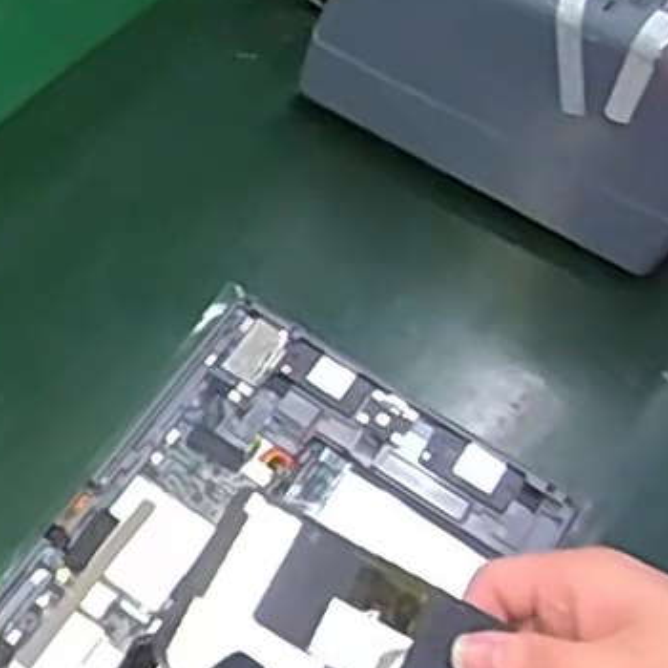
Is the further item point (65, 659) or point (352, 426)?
point (352, 426)

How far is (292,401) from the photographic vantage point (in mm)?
475

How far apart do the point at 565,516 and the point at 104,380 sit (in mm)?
206

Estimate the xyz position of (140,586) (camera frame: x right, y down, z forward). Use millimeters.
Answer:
(-73, 95, 435)

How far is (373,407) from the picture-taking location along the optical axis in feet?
1.561

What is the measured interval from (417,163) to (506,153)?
0.184ft

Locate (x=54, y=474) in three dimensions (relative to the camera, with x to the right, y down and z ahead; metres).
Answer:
(-0.118, 0.059, 0.481)

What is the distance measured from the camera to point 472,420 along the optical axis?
0.504 metres

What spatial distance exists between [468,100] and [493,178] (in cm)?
4.5

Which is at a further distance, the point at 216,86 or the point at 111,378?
the point at 216,86

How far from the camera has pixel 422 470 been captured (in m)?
0.464

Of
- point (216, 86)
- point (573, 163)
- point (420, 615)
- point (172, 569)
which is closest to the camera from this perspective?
point (420, 615)

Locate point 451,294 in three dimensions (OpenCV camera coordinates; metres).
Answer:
(0.055, -0.019, 0.530)

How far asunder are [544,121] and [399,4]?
82 millimetres

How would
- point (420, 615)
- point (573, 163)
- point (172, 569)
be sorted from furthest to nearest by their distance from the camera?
point (573, 163), point (172, 569), point (420, 615)

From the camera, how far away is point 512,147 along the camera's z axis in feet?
1.666

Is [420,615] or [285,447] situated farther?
[285,447]

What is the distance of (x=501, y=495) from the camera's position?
46.1cm

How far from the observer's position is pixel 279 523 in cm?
40.7

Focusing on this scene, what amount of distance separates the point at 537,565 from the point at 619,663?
4.1cm

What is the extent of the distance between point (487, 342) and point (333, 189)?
111mm

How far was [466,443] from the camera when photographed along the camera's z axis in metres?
0.469

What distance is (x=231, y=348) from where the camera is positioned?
48.3 cm
